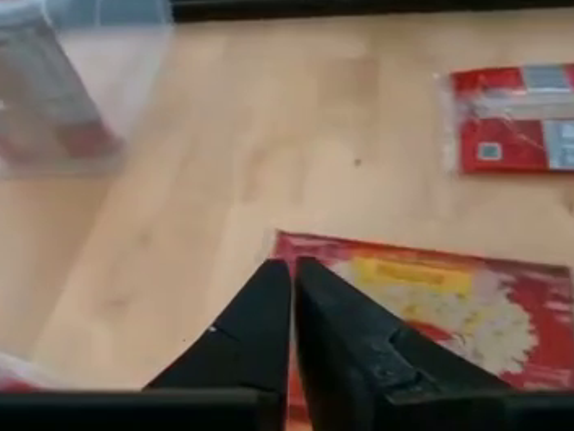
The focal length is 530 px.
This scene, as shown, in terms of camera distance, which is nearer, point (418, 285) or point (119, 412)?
point (119, 412)

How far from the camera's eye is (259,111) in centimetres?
41.2

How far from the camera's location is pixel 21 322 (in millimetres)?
308

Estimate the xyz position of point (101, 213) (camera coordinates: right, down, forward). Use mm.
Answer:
(-130, -1, 359)

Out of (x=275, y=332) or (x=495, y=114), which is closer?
(x=275, y=332)

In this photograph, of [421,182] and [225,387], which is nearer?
[225,387]

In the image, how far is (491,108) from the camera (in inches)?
14.59

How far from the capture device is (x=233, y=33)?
48.7 cm

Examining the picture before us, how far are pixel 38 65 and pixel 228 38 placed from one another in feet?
0.713

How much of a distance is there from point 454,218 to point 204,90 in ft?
0.751

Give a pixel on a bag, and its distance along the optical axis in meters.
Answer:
(431, 313), 0.278 meters

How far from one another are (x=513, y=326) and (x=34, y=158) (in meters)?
0.332

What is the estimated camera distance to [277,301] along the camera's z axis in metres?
0.083

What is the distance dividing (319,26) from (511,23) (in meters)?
0.160

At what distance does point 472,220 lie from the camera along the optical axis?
325mm

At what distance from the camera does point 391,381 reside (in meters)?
0.061

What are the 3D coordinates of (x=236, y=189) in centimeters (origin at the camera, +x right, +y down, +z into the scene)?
(-3.5, -1.8, 36.0)

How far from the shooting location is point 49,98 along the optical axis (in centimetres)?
32.7
